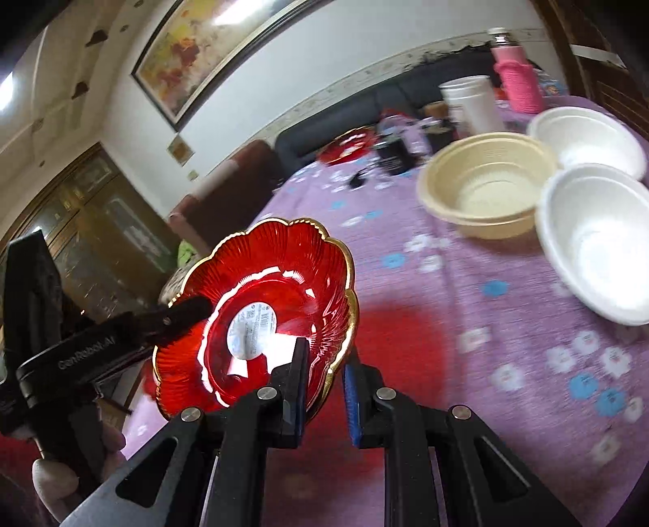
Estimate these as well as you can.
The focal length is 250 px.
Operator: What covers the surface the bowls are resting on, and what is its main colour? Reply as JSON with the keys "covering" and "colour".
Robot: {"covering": "tablecloth", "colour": "purple"}
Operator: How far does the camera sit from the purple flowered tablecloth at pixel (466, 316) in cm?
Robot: About 16 cm from the camera.
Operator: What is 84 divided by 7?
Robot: 12
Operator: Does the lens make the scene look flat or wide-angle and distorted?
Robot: Wide-angle and distorted
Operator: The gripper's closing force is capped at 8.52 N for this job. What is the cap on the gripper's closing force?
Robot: 8.52 N
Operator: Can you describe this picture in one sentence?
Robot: A black gripper is next to a shiny red scalloped dish with a gold rim, in front of a table with a purple flowered cloth, several bowls and a pink bottle.
